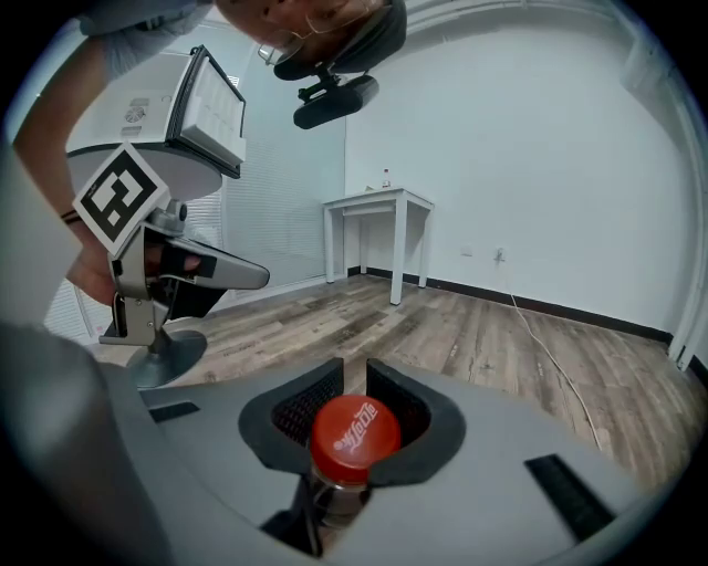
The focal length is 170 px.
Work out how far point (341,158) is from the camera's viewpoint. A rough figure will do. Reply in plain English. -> Point (341,158) appears at a camera distance of 148 cm.
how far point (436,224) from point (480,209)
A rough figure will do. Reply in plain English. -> The distance of point (436,224) from point (480,209) is about 39 cm.
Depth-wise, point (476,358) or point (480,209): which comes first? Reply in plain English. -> Of point (476,358) and point (480,209), the one in front from the camera's view is point (476,358).
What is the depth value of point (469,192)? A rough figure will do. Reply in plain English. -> Seen from the camera, point (469,192) lies at a depth of 111 cm.
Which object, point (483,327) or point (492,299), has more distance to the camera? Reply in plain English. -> Checking point (483,327) against point (492,299), the farther from the camera turns out to be point (492,299).
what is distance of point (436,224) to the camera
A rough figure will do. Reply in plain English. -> The camera sees point (436,224) at a depth of 135 cm.
